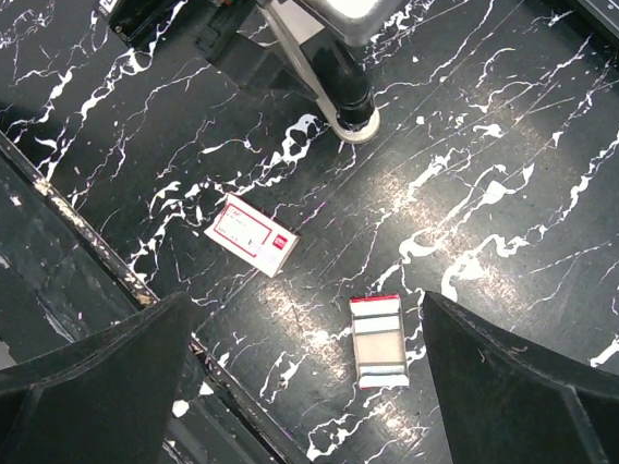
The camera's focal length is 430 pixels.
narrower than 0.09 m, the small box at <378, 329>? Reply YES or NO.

YES

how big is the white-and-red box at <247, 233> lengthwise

approx. 0.066 m

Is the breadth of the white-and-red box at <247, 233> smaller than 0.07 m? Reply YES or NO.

YES

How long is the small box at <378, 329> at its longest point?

approx. 0.069 m

